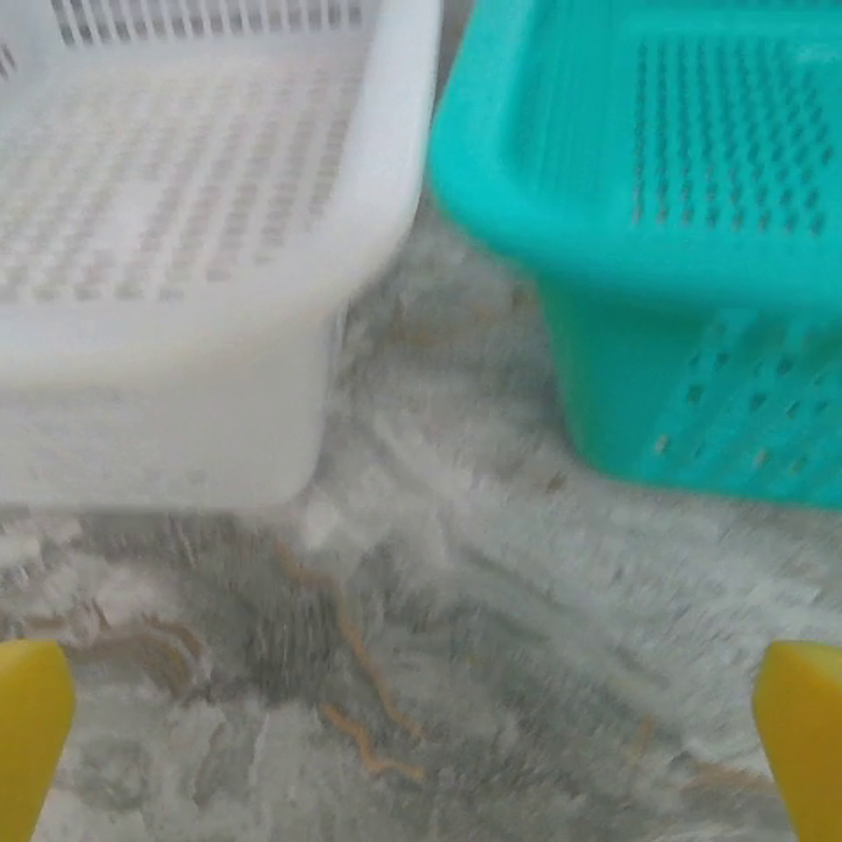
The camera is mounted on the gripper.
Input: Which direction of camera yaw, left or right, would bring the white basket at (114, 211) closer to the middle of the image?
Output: Left
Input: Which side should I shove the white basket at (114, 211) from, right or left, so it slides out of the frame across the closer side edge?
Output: Right
